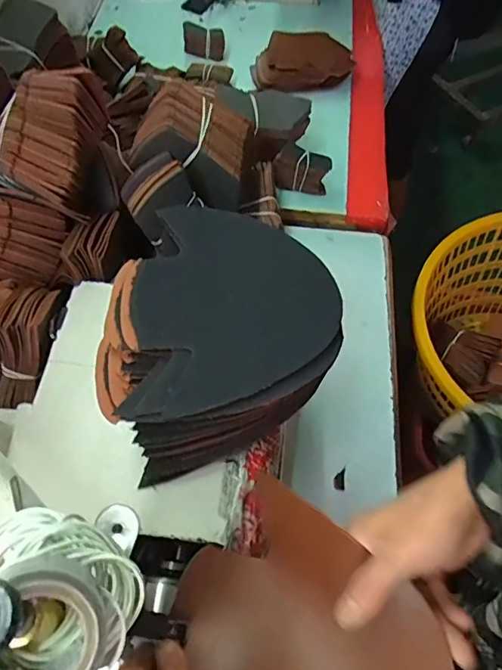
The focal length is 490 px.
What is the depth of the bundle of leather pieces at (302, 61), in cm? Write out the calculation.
Edges: (255, 61), (354, 63)
Real size: about 16.6 cm
Apparent size = sqrt((354 - 255)^2 + (63 - 61)^2) = 99 px
Depth = focal length * real size / apparent size = 490 * 16.6 / 99 = 82.2 cm
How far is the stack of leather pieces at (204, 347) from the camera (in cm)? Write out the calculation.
Edges: (167, 207), (167, 481)
Real size: about 24.4 cm
Apparent size = 481 - 207 = 274 px
Depth = focal length * real size / apparent size = 490 * 24.4 / 274 = 43.6 cm
